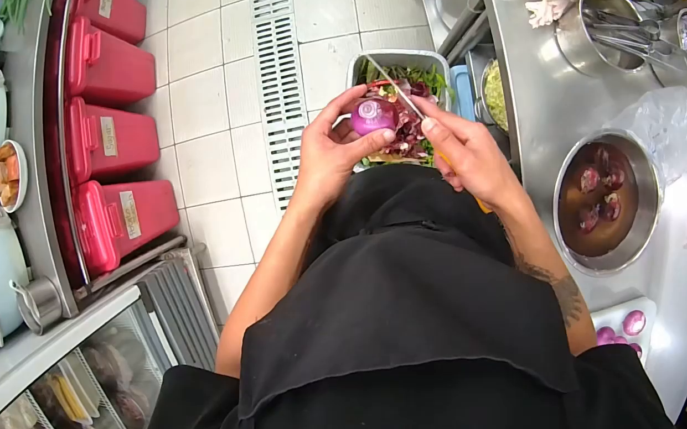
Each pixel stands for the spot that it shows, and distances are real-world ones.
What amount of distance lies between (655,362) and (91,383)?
162.4 centimetres

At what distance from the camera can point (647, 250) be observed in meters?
0.52

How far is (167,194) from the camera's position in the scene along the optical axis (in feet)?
4.76

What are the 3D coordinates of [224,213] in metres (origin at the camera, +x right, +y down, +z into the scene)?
(-0.535, -0.011, 1.482)

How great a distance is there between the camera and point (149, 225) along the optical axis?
1.24 m

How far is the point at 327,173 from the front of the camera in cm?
36.4

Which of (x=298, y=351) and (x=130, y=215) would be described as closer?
(x=298, y=351)

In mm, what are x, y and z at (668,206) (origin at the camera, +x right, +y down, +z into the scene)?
(703, -32, 492)

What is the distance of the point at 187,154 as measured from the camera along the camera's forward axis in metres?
1.48

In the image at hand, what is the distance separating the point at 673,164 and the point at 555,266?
40.2 cm

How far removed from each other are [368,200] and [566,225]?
0.34 m

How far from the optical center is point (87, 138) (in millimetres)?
926

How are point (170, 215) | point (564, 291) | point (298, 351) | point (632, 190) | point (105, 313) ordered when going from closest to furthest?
point (298, 351) → point (564, 291) → point (632, 190) → point (105, 313) → point (170, 215)

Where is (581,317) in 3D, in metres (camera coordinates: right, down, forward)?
(0.278, 0.119, 0.318)

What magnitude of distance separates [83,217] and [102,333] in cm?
41.7

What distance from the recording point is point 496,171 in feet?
1.04

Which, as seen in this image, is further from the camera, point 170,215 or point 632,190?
point 170,215

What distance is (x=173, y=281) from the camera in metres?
1.24

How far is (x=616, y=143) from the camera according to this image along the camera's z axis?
1.338ft

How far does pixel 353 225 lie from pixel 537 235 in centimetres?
23.8

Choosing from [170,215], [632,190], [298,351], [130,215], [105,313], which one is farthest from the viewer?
[170,215]

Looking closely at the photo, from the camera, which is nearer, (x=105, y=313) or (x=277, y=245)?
(x=277, y=245)

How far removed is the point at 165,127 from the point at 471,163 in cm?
155.8
